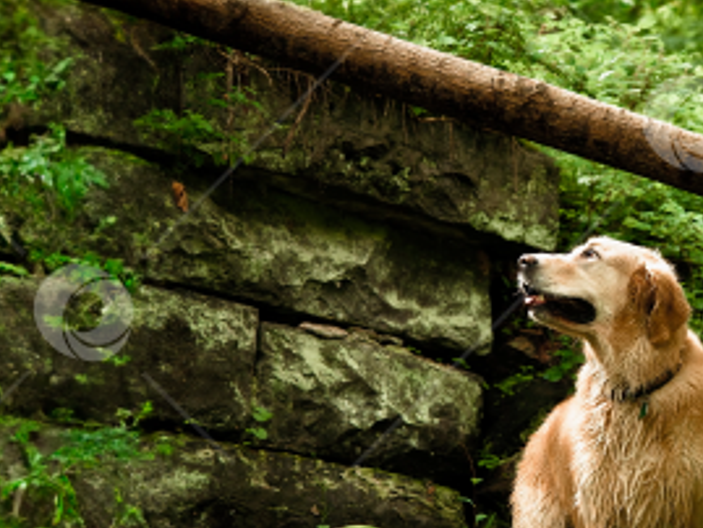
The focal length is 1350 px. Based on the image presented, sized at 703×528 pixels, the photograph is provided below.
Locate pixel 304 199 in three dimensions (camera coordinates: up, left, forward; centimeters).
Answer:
(30, 22, 623)

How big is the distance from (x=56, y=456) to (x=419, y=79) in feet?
7.67

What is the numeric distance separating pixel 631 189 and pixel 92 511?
125 inches

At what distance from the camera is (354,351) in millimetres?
6093

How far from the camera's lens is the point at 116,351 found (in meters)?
5.58

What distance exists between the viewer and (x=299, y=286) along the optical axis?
6.10 meters

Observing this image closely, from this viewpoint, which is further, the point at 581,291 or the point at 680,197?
the point at 680,197

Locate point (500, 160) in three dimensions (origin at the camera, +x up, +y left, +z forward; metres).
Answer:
(0.50, -0.70, 6.47)

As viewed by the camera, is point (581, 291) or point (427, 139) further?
point (427, 139)

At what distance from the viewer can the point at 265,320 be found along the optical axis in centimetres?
603

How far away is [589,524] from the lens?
504 centimetres

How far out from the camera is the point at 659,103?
7.02m

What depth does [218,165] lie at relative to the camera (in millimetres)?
6010

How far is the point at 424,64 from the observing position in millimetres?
6100

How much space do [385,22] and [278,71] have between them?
87 cm

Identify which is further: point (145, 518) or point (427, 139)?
point (427, 139)

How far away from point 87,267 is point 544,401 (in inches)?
87.6

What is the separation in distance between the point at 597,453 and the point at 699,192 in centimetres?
179

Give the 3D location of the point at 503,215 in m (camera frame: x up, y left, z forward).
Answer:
(0.23, -0.70, 6.45)

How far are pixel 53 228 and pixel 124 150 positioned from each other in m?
0.51

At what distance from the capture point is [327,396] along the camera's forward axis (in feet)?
19.6
